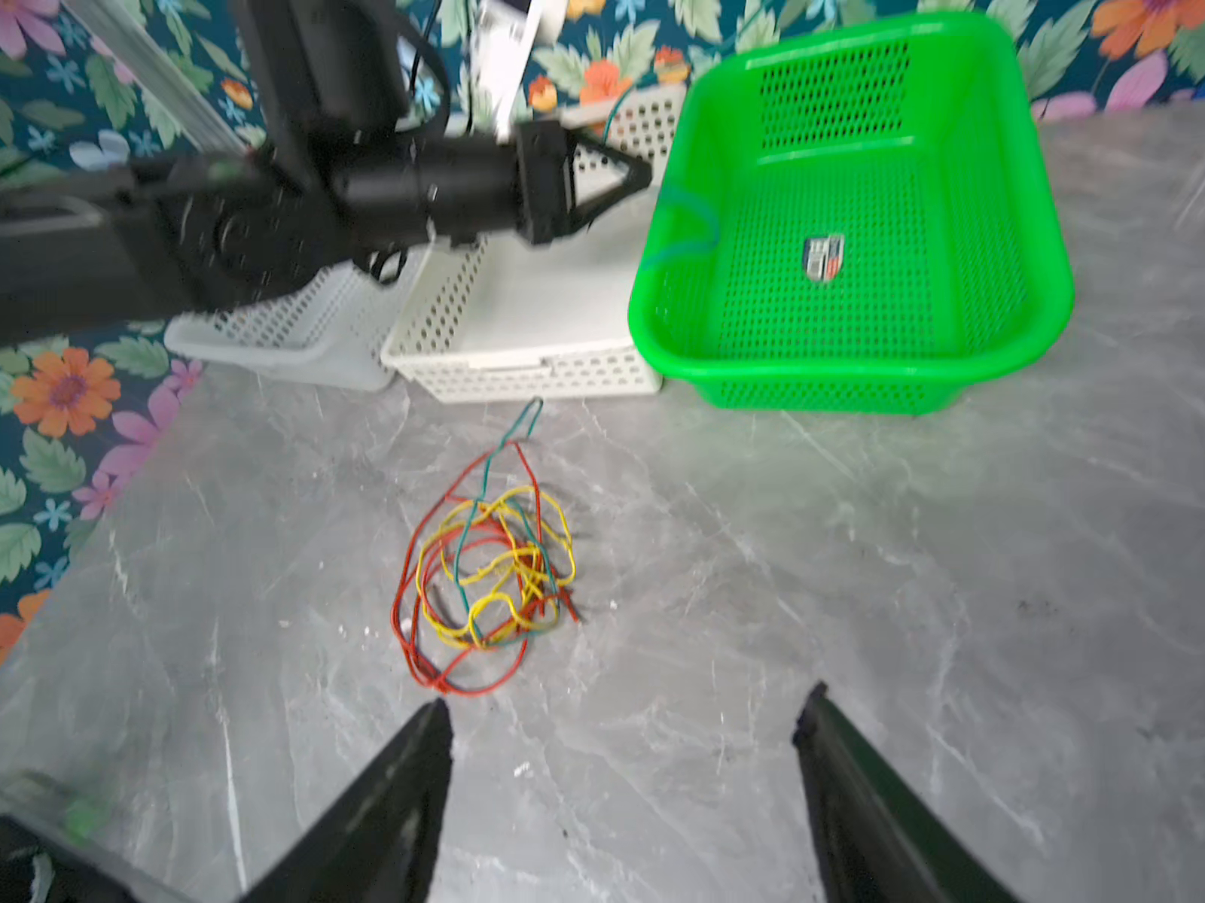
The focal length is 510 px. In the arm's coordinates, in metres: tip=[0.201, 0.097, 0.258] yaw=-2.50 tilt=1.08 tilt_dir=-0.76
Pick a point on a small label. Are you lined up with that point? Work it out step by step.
Small label: pixel (822, 249)
Spot straight below the gripper: (744, 779)
Offset right in the image ≈ 0.119 m
Offset up in the image ≈ 0.369 m
Image right, in the arm's axes = (cos(yaw), sin(yaw)) = (cos(-2.50), sin(-2.50)) = (-0.801, -0.598)
Image up, in the arm's axes = (-sin(yaw), cos(yaw)) = (0.598, -0.801)
Move = offset right × image right + offset up × image up = 0.119 × (-0.801, -0.598) + 0.369 × (0.598, -0.801) = (0.125, -0.367) m
New position = tip + move = (0.201, 0.097) + (0.125, -0.367) = (0.326, -0.270) m
Length of the move = √(0.125² + (-0.367)²) = 0.388 m
Lined up (within 0.02 m)? 0.388 ≥ 0.02, so no
